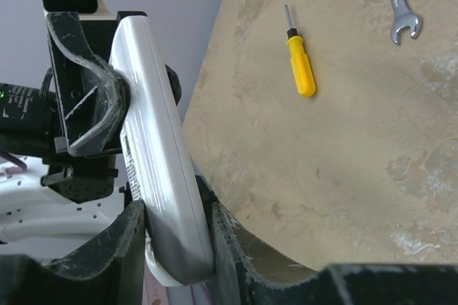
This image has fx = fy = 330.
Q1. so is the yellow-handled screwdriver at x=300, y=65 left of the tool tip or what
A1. No

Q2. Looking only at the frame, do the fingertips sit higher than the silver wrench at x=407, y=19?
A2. No

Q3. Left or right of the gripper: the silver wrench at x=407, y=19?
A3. Right

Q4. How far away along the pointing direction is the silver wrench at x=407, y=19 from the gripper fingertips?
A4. Approx. 18 centimeters

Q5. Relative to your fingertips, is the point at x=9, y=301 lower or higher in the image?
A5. Lower

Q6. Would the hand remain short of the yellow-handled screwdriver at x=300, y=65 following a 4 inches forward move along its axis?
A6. Yes

